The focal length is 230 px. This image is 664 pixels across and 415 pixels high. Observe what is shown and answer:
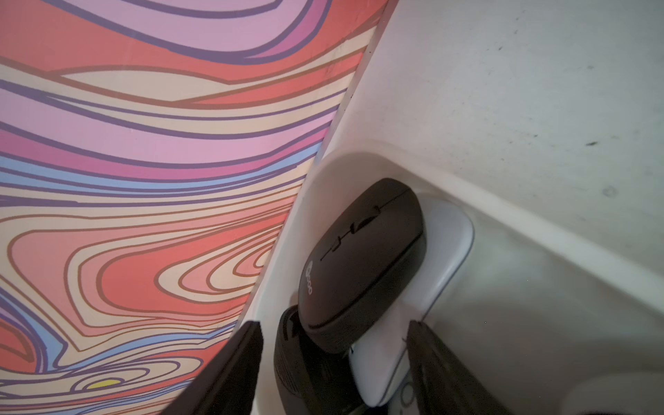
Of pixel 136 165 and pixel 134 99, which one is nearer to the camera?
pixel 134 99

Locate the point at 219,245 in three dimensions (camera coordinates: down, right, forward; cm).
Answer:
(4.7, -13.8, 28.0)

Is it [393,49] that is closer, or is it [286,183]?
[393,49]

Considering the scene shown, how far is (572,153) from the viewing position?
101 mm

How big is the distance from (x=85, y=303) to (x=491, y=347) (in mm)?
362

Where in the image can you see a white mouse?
(414, 305)

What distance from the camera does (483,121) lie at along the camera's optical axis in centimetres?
12.9

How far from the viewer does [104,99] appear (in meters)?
0.171

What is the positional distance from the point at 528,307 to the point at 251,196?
248 millimetres

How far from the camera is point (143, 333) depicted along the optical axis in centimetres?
29.8

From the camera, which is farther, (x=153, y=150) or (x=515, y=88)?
(x=153, y=150)

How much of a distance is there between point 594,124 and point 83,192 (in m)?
0.333

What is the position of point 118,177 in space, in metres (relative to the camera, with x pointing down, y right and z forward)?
(-0.022, -0.185, 0.199)

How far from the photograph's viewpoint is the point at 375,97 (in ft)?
0.629

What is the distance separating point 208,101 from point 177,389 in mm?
452

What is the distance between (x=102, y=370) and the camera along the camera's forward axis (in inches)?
11.78

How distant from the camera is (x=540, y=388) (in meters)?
0.098

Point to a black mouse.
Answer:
(363, 266)

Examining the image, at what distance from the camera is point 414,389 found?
0.302 feet
